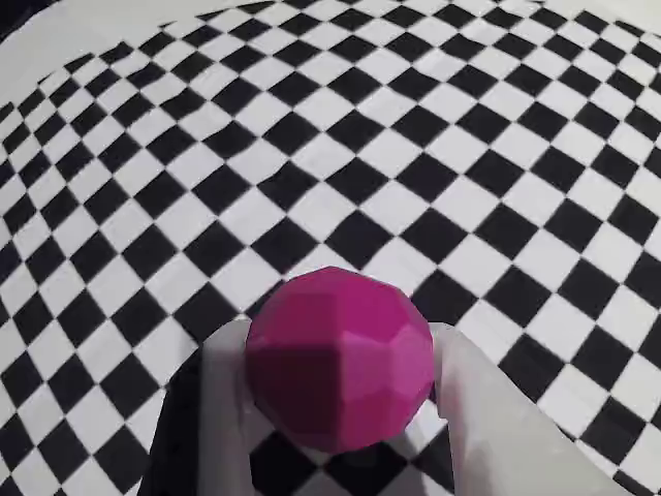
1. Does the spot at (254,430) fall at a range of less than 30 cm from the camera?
yes
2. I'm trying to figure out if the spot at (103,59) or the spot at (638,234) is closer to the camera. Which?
spot at (638,234)
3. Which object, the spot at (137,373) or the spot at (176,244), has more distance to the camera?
spot at (176,244)
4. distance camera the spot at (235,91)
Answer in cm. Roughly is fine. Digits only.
27
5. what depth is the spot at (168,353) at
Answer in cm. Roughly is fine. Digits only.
19
